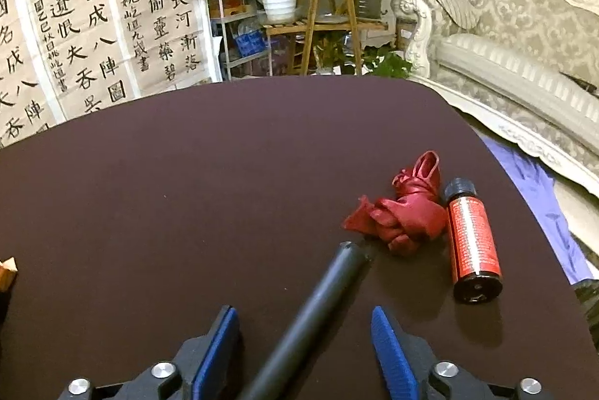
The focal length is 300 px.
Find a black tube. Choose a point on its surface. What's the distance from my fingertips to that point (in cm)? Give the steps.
Where the fingertips would meet: pixel (309, 321), depth ~ 12.9 cm
Black tube: pixel (257, 396), depth ~ 9.7 cm
Ahead = object depth - fingertip depth = 9.7 - 12.9 = -3.2 cm
Right of the fingertips ~ -1.9 cm
Down from the fingertips ~ 2.1 cm
Total distance = sqrt(ahead**2 + right**2 + down**2) = sqrt((-3.2)**2 + (-1.9)**2 + 2.1**2) = 4.3 cm
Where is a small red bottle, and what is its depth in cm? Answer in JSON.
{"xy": [477, 277], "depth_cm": 11.3}
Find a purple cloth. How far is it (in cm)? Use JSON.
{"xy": [531, 178], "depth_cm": 110.2}
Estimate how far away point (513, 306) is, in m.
0.123
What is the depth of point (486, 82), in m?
1.114
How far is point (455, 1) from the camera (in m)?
1.152
